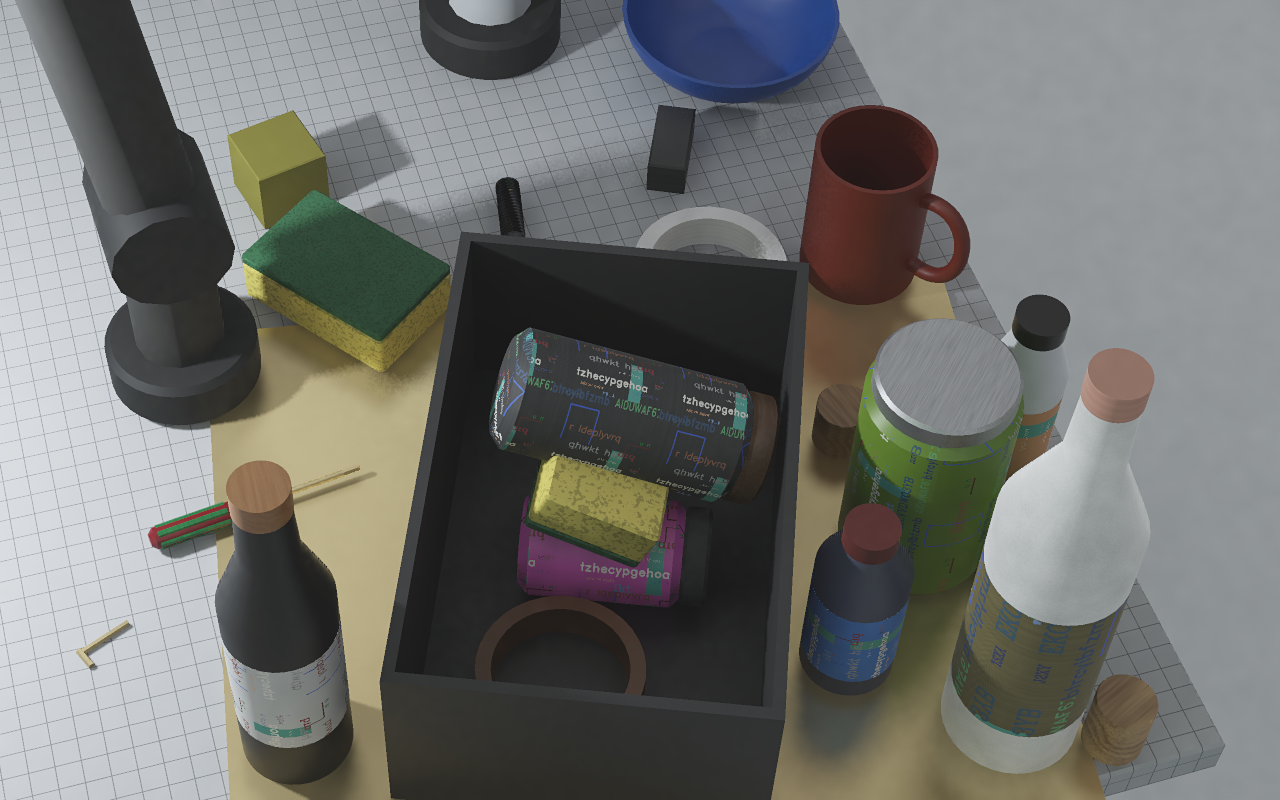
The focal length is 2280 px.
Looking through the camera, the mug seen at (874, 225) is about 1.38 m away.
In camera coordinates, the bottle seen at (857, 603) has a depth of 1.19 m.
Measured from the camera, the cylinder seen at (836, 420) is 1.34 m away.
